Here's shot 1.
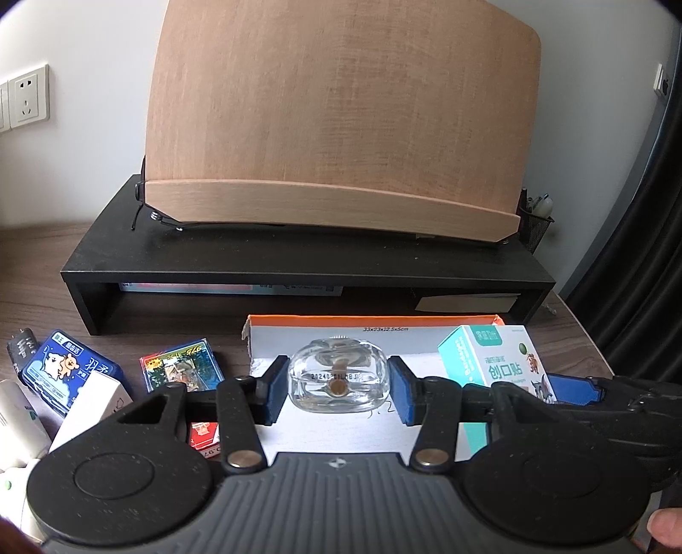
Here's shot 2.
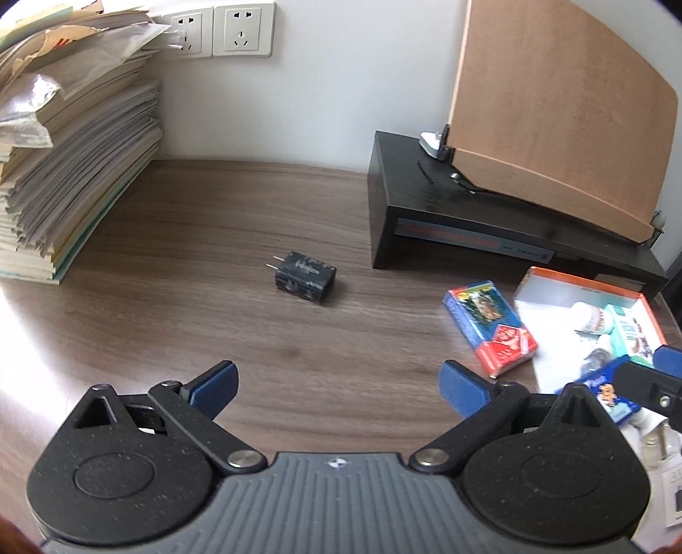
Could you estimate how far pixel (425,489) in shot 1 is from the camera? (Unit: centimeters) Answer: 5.0 centimetres
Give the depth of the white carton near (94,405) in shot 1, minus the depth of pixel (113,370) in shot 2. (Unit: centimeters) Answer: -6.7 centimetres
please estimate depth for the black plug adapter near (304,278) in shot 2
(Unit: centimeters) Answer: 26.6 centimetres
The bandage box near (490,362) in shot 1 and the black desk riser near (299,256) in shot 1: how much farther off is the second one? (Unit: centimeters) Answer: 7.3 centimetres
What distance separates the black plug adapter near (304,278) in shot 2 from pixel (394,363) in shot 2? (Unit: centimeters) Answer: 10.2 centimetres
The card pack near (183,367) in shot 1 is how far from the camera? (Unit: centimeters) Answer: 21.4 centimetres
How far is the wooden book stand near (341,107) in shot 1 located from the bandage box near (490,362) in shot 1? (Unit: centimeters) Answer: 22.7 centimetres
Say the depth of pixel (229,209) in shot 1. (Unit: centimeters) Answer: 24.3 centimetres
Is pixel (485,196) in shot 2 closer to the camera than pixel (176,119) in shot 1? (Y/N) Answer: N
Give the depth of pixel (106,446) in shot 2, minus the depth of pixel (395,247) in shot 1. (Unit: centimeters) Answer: -22.9 centimetres
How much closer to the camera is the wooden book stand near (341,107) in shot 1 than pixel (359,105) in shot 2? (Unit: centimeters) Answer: 14.8 centimetres
